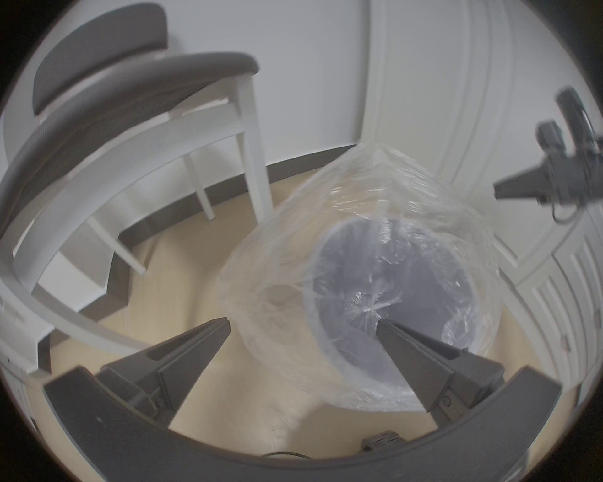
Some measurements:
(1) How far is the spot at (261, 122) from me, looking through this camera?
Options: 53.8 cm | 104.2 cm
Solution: 53.8 cm
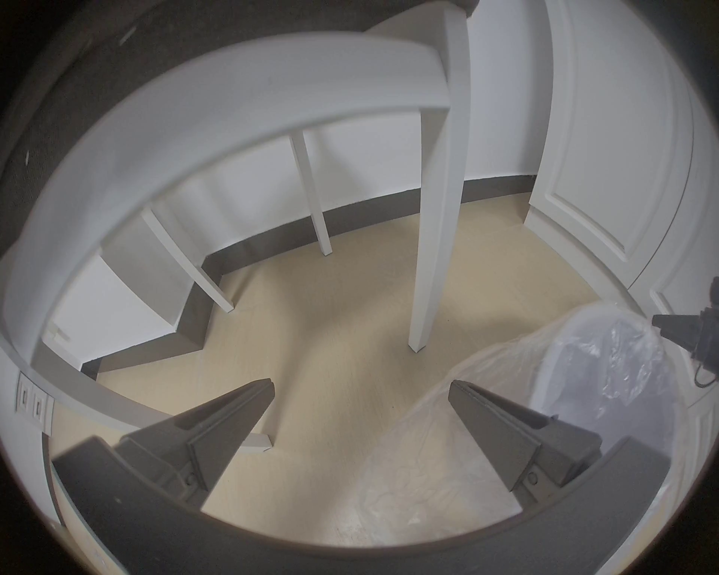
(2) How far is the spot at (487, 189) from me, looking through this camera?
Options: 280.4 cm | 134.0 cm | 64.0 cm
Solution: 64.0 cm
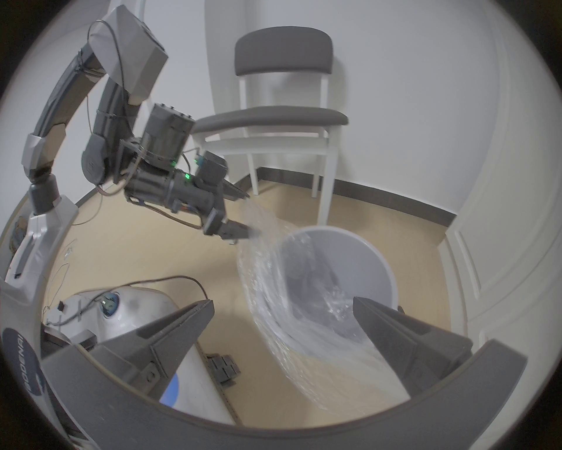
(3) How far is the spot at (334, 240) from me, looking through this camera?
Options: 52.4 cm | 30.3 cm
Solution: 30.3 cm
